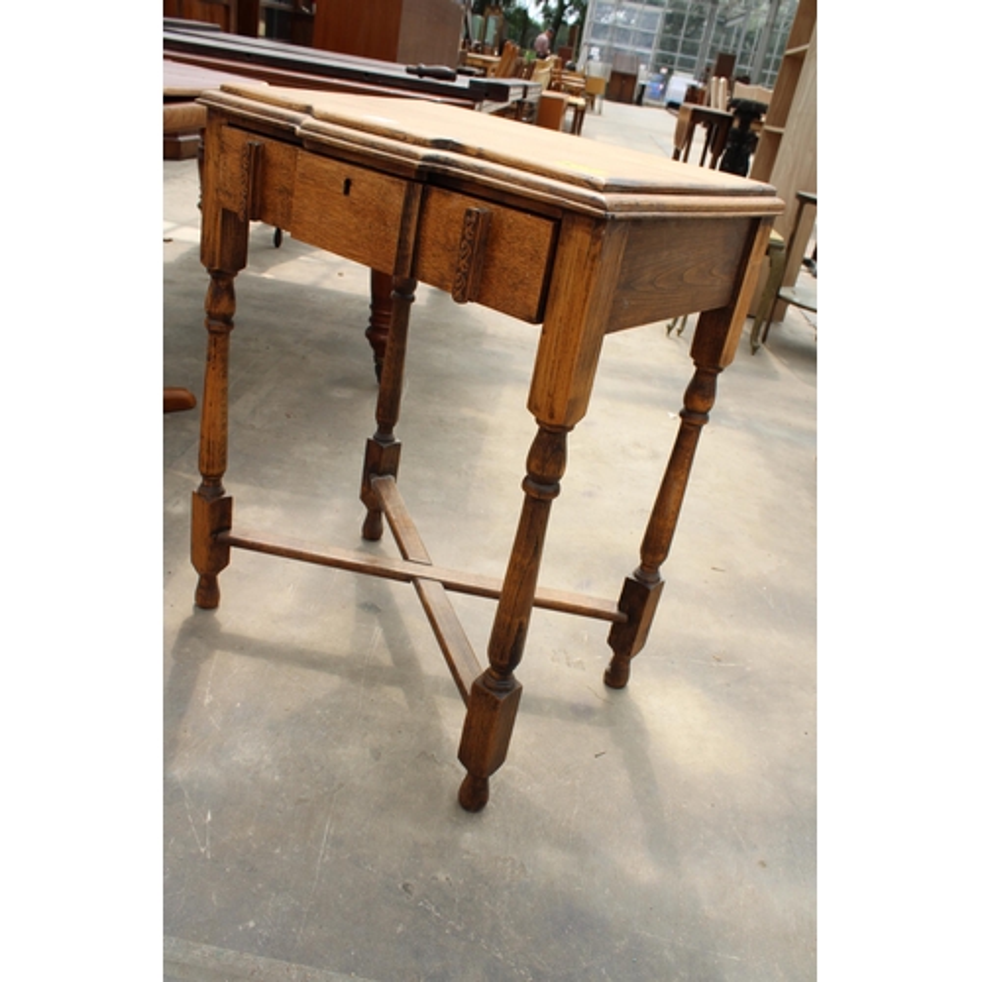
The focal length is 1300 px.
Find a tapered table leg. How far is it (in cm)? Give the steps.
Location: (387, 407)
Edge pixels: (370, 539), (405, 277)
Apparent size = sqrt((405 - 370)**2 + (539 - 277)**2) = 264 px
Real size ~ 44.4 cm
Depth = focal length * real size / apparent size = 1300 * 44.4 / 264 = 218.6 cm
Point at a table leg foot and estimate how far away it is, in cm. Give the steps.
Location: (486, 735)
Edge pixels: (470, 810), (499, 678)
Apparent size = sqrt((499 - 470)**2 + (810 - 678)**2) = 135 px
Real size ~ 17.5 cm
Depth = focal length * real size / apparent size = 1300 * 17.5 / 135 = 168.5 cm
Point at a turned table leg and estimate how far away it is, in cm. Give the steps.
Location: (215, 374)
Edge pixels: (207, 605), (218, 126)
Apparent size = sqrt((218 - 207)**2 + (605 - 126)**2) = 479 px
Real size ~ 69.8 cm
Depth = focal length * real size / apparent size = 1300 * 69.8 / 479 = 189.4 cm
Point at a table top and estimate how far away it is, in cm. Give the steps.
Location: (497, 152)
Edge pixels: (207, 93), (780, 207)
Apparent size = sqrt((780 - 207)**2 + (207 - 93)**2) = 584 px
Real size ~ 68.6 cm
Depth = focal length * real size / apparent size = 1300 * 68.6 / 584 = 152.7 cm
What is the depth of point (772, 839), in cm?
178.7
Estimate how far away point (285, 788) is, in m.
1.714
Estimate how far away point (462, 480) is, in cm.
261.1
